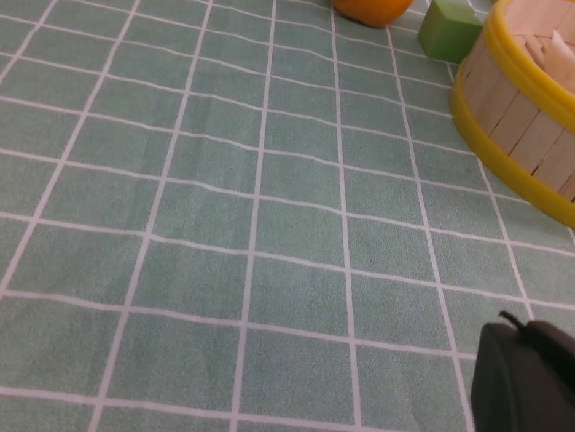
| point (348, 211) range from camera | 29.7 cm. |
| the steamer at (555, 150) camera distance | 31.8 cm. |
